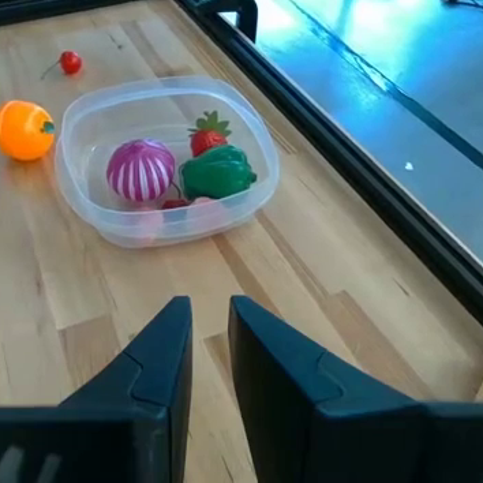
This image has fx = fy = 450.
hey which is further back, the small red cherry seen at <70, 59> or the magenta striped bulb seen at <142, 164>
The small red cherry.
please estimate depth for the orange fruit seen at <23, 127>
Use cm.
38.6 centimetres.
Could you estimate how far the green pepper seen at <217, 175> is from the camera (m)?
0.347 metres.
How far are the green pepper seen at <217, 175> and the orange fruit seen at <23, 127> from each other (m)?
0.176 metres.
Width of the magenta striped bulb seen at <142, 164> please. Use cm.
5.1 centimetres.
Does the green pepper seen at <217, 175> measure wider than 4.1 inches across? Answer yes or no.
No.
